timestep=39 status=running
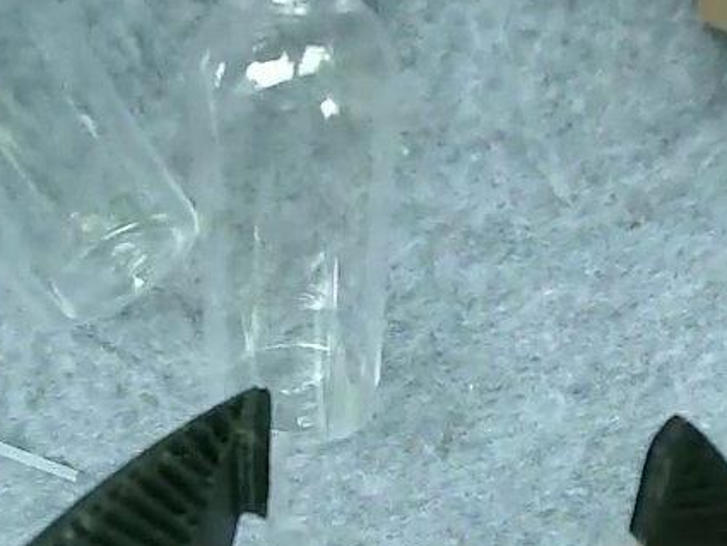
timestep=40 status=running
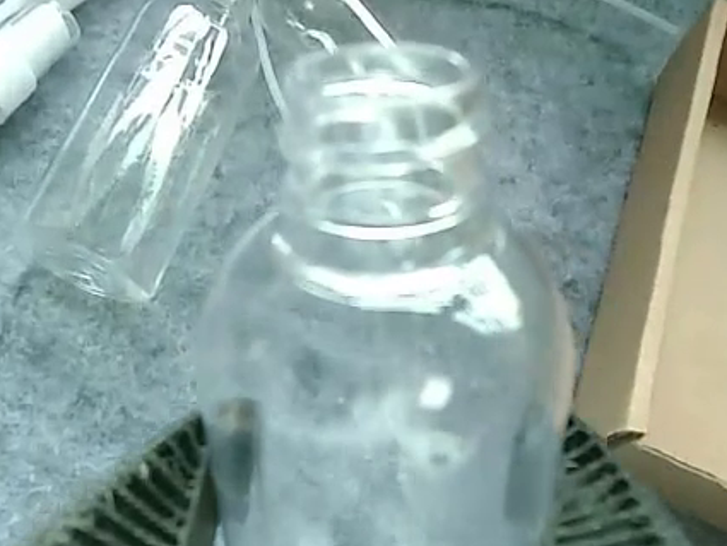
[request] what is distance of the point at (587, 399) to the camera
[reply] around 8.7 in
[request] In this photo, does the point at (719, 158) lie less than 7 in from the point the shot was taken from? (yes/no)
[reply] no
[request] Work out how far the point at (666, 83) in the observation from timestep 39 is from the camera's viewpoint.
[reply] around 7.1 in
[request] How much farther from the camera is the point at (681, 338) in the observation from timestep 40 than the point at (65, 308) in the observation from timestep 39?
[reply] 2.1 in
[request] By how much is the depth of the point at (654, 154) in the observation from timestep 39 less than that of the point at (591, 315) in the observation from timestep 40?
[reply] 2.4 in
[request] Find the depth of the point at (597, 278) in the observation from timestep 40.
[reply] around 10.0 in
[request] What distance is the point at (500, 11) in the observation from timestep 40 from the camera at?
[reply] around 11.4 in
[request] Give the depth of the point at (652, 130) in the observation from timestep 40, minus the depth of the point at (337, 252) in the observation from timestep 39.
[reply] 2.8 in
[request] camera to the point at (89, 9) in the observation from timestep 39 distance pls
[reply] around 6.4 in
